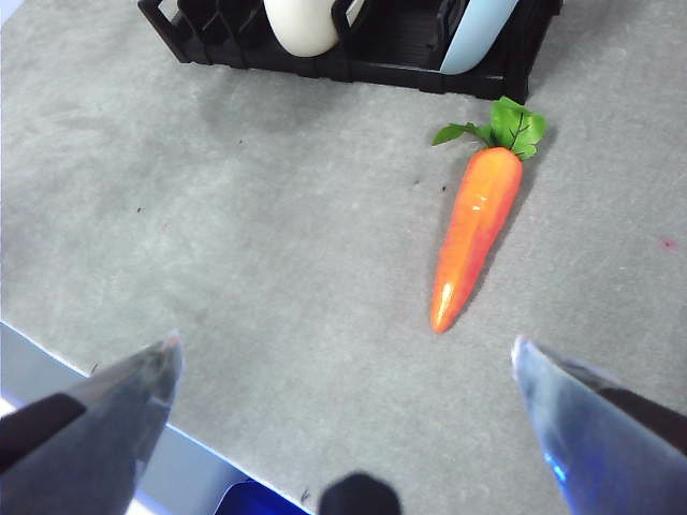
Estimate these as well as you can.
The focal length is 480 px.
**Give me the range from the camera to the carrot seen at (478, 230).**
34.1 cm.

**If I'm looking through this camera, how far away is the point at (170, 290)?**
42.1 cm.

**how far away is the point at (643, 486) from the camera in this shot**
8.6 cm.

